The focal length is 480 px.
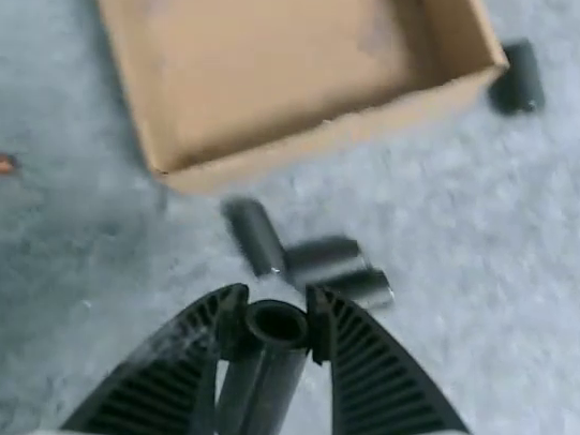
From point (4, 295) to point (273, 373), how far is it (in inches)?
7.65

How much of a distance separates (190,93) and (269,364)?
18.2 cm

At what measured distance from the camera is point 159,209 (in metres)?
0.252

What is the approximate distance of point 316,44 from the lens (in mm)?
256

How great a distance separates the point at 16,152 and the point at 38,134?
0.049 ft

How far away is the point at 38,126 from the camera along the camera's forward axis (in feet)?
0.865

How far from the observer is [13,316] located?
24.9 centimetres

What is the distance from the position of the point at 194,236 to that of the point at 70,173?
76mm

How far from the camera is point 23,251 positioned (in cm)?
25.4

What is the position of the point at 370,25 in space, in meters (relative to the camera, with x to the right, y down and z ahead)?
(0.043, -0.103, 0.255)

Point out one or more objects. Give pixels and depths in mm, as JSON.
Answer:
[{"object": "box", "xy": [294, 45], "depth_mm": 257}, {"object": "black sleeve", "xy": [267, 368], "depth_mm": 116}]

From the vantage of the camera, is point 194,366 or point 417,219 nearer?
point 194,366

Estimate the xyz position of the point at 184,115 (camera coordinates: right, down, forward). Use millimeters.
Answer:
(-56, -54, 257)

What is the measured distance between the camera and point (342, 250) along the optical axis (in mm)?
233

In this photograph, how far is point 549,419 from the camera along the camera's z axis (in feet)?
0.735

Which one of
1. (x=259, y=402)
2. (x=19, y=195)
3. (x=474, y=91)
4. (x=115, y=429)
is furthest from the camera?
(x=19, y=195)

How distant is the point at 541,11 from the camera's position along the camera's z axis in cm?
25.1

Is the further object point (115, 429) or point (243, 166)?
point (243, 166)
